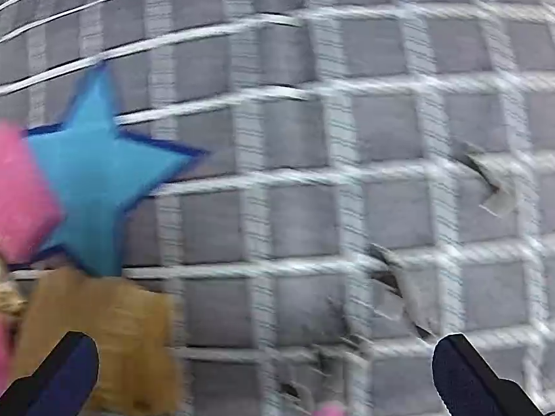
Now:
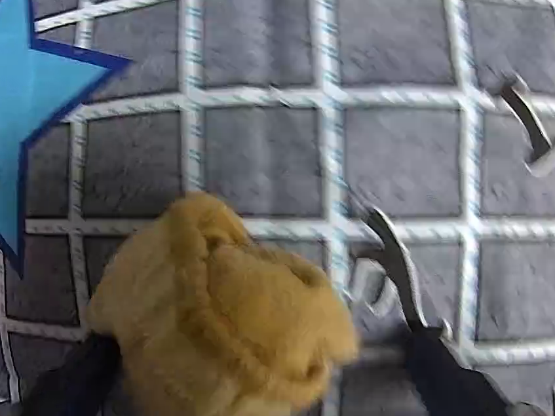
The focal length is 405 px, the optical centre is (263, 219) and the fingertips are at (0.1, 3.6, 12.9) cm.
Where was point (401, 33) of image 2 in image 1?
[393, 125]
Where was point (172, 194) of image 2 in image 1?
[239, 246]
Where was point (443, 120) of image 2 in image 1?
[425, 184]
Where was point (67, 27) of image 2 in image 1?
[144, 123]
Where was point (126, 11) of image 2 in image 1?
[191, 113]
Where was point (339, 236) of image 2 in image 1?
[357, 267]
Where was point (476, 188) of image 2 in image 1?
[451, 227]
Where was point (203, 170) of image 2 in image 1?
[260, 228]
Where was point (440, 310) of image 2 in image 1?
[428, 312]
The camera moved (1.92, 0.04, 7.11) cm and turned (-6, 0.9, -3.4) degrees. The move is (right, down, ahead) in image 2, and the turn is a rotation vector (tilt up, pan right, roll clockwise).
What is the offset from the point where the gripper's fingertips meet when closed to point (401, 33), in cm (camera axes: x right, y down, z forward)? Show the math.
In image 1: (393, 125)
Lens distortion: too large to triangulate
Estimated depth ~ 13.9 cm
Right of the camera ~ 5.4 cm
Down from the camera ~ -7.2 cm
From the fingertips = (right, down, depth) - fingertips = (5.4, -7.2, 13.9) - (0.1, 3.6, 12.9) = (5.3, -10.8, 1.0) cm
Would closing now pinch that exact spot? no
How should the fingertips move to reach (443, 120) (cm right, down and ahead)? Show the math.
In image 1: (425, 184)
Lens distortion: too large to triangulate
Estimated depth ~ 13.8 cm
Right of the camera ~ 6.8 cm
Down from the camera ~ -3.7 cm
From the fingertips = (right, down, depth) - fingertips = (6.8, -3.7, 13.8) - (0.1, 3.6, 12.9) = (6.7, -7.3, 0.9) cm
Would closing now pinch that exact spot? no
